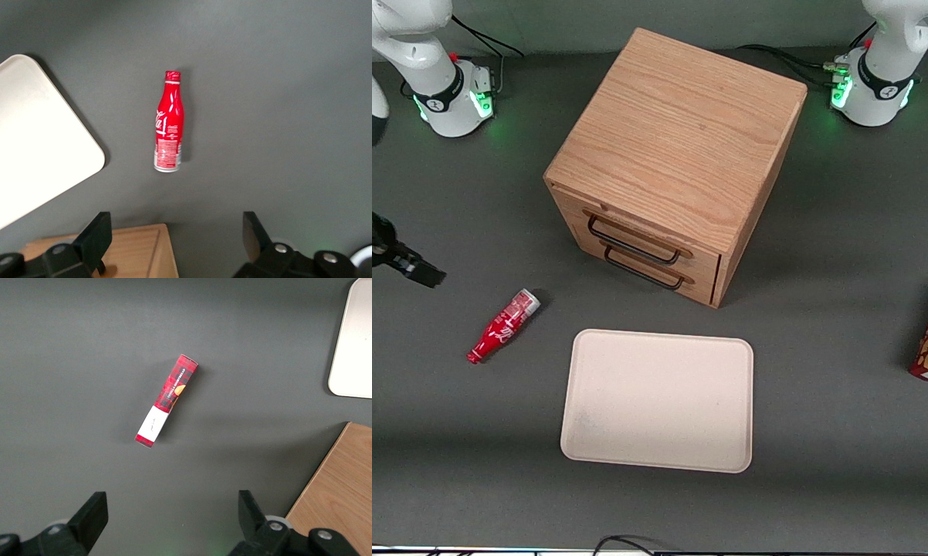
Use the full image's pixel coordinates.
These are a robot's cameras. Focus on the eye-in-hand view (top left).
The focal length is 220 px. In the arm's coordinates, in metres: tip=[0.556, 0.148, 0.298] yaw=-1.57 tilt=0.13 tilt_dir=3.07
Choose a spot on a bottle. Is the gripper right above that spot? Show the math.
Bottle: pixel (167, 125)
Spot straight below the gripper: (186, 126)
Gap right in the picture ≈ -0.031 m
Gap up in the picture ≈ 0.013 m
Picture right, in the arm's axes = (cos(yaw), sin(yaw)) = (cos(-1.57), sin(-1.57)) = (0.001, -1.000)
Picture up, in the arm's axes = (-sin(yaw), cos(yaw)) = (1.000, 0.001)
Move = gap right · picture right + gap up · picture up = -0.031 · (0.001, -1.000) + 0.013 · (1.000, 0.001) = (0.013, 0.031) m
Goal = tip + move = (0.556, 0.148) + (0.013, 0.031) = (0.569, 0.179) m
Length of the move = √(0.013² + 0.031²) = 0.034 m
Lined up (within 0.02 m)? 0.034 ≥ 0.02, so no
